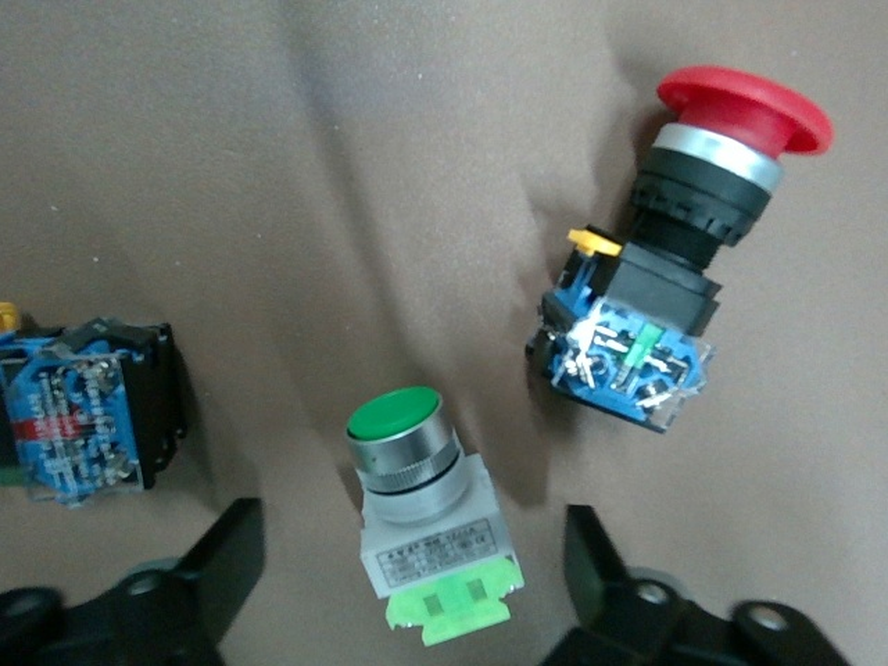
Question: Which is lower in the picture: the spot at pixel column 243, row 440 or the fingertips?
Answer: the fingertips

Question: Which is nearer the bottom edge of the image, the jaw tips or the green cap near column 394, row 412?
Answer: the jaw tips

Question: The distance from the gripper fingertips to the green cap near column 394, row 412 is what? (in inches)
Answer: roughly 2.1 in

